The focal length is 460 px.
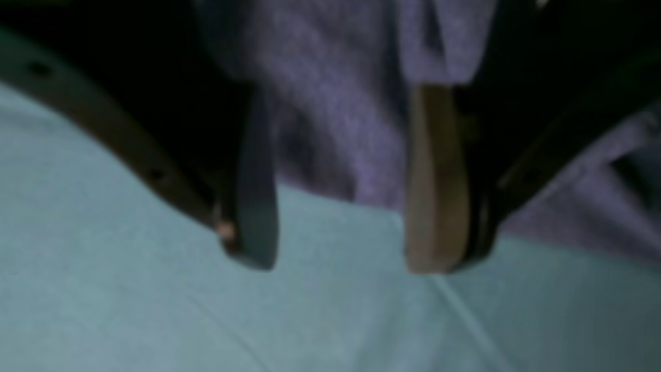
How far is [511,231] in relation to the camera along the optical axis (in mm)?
262

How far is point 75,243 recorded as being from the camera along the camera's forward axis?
0.267 m

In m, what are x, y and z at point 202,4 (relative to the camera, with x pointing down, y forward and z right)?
(-0.081, 0.208, -0.057)

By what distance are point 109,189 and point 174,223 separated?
39 millimetres

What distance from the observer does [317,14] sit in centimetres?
21.6

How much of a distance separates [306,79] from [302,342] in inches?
6.41

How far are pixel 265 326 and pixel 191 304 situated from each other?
4.7cm

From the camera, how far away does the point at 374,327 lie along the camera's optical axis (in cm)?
28.0

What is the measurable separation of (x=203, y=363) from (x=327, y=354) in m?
0.078

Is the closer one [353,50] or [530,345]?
[353,50]

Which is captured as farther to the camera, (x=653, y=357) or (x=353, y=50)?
(x=653, y=357)

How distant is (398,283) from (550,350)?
0.108 meters

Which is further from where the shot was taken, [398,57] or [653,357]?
[653,357]

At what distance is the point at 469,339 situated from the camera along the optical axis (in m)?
0.282

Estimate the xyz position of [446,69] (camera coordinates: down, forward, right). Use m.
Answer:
(-0.055, 0.216, 0.055)

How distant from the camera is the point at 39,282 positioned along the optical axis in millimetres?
274

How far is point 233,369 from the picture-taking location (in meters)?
0.289

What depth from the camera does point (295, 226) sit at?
26.3 centimetres

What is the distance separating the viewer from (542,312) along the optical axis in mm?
276

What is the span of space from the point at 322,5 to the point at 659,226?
0.209 metres

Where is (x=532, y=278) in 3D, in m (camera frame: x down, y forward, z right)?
(0.056, 0.270, 0.122)
